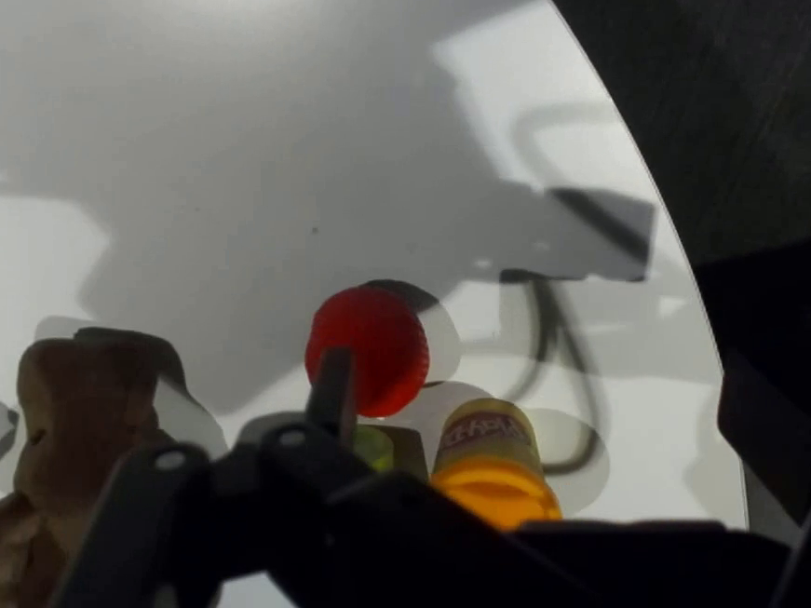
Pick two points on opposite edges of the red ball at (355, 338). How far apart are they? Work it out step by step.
Actual span: about 4.4 cm
Opposite edges: (317, 313), (423, 384)
Span in the image = sqrt((423 - 317)^2 + (384 - 313)^2) = 128 px
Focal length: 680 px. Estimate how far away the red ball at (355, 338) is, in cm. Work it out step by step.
Distance = focal length * actual span / span in the image = 680 * 4.4 / 128 = 23.4 cm
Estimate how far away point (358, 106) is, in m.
0.23
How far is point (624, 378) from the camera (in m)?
0.26
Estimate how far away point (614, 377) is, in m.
0.26
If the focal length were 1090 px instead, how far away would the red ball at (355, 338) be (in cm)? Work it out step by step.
Distance = focal length * actual span / span in the image = 1090 * 4.4 / 128 = 37.5 cm
